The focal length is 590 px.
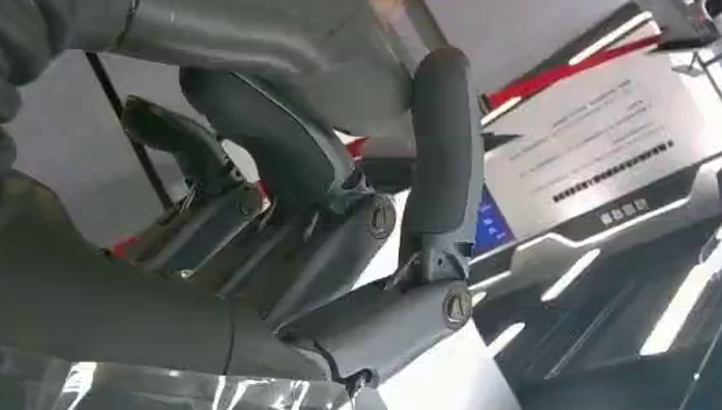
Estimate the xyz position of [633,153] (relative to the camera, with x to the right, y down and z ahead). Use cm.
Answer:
(332.2, -62.2, 685.7)

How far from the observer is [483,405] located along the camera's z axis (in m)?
3.954

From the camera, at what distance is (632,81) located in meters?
6.677

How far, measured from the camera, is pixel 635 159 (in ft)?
22.545

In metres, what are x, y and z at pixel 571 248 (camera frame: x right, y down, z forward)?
(2.731, 0.557, 7.440)

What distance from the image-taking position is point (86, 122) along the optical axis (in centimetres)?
268.8

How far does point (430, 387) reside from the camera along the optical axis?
12.261ft

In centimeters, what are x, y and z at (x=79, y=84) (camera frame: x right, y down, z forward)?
(-106.4, -46.4, 234.8)

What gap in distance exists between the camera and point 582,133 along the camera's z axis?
23.217ft

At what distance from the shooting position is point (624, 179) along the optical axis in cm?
698.3

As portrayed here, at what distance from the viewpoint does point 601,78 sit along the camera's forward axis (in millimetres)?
6821

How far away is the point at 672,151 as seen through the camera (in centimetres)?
666.3
